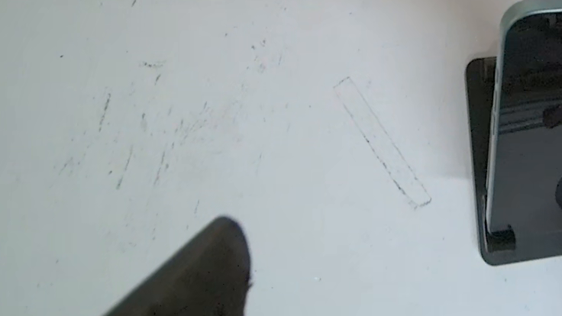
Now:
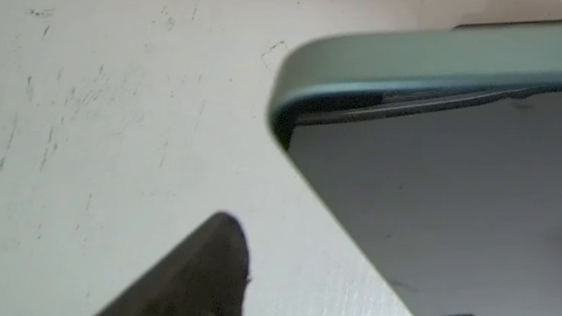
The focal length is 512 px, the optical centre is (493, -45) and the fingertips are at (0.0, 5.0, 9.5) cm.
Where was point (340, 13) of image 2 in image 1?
[390, 56]
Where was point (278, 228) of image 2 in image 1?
[351, 212]
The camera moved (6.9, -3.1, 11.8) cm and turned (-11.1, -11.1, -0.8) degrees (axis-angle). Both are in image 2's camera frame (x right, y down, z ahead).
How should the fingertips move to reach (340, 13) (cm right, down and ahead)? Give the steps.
Match in image 1: (390, 56)
Lens distortion: small
Without the rotation = (390, 56) rotated by (11.1, 11.1, 0.8) degrees = (491, -46)
Parallax in x = 491 - 340 = 151 px
Pixels from centre = 491 - 493 = -2 px
Depth = (focal length * move right - pixels from centre * move ahead) / parallax = (512 * 6.9 - (-2) * 11.8) / 151 = (3532.8 - (-23.6)) / 151 = 3556.4 / 151 = 23.6 cm
Right of the camera: about -7.1 cm
Down from the camera: about 2.5 cm
From the fingertips = (right, down, depth) - fingertips = (-7.1, 2.5, 23.6) - (0.0, 5.0, 9.5) = (-7.1, -2.5, 14.1) cm
Would the fingertips close on that exact spot? no
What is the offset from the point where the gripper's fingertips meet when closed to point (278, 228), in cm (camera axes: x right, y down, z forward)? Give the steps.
Match in image 1: (351, 212)
Lens distortion: small
Without the rotation = (351, 212) rotated by (11.1, 11.1, 0.8) degrees = (458, 90)
Parallax in x = 458 - 278 = 180 px
Pixels from centre = 458 - 493 = -35 px
Depth = (focal length * move right - pixels from centre * move ahead) / parallax = (512 * 6.9 - (-35) * 11.8) / 180 = (3532.8 - (-413)) / 180 = 3945.8 / 180 = 21.9 cm
Right of the camera: about -9.2 cm
Down from the camera: about 11.0 cm
From the fingertips = (right, down, depth) - fingertips = (-9.2, 11.0, 21.9) - (0.0, 5.0, 9.5) = (-9.2, 6.0, 12.4) cm
Would the fingertips close on that exact spot? no
